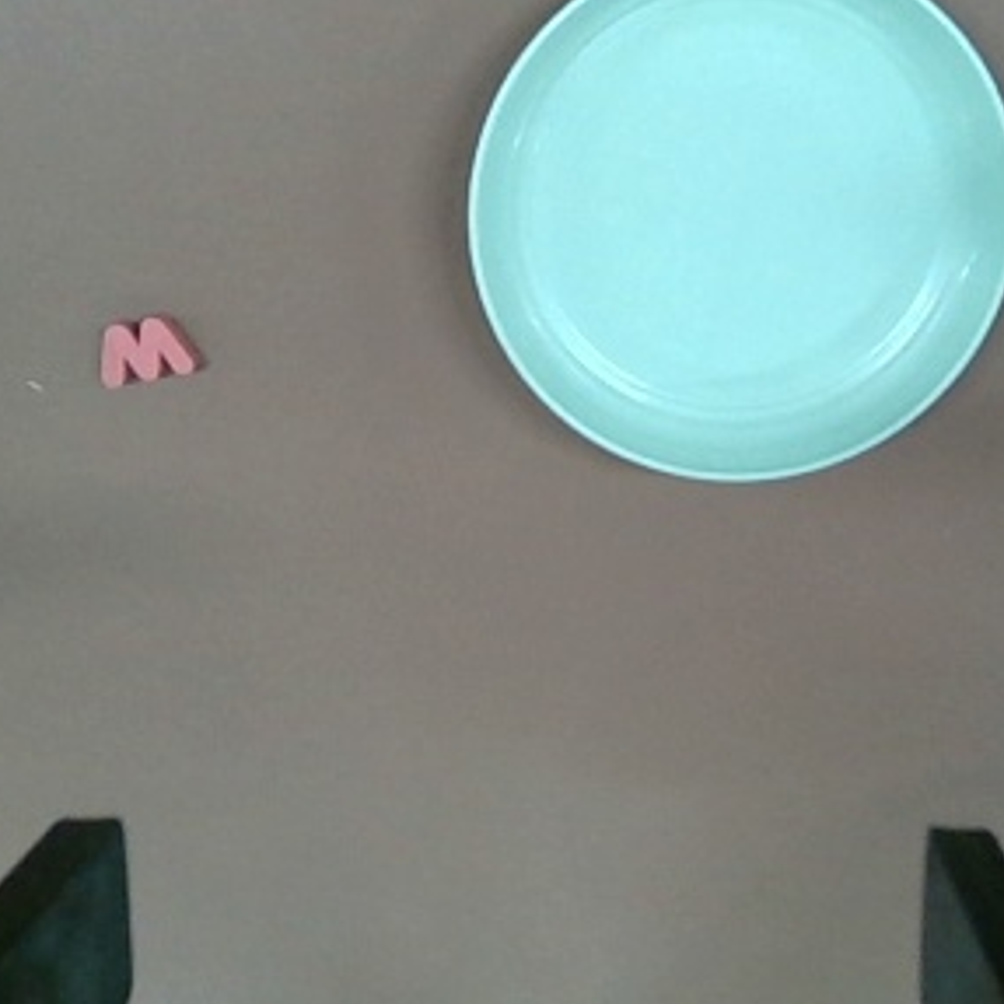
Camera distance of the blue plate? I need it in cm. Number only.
50.1
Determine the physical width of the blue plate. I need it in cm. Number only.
19.7
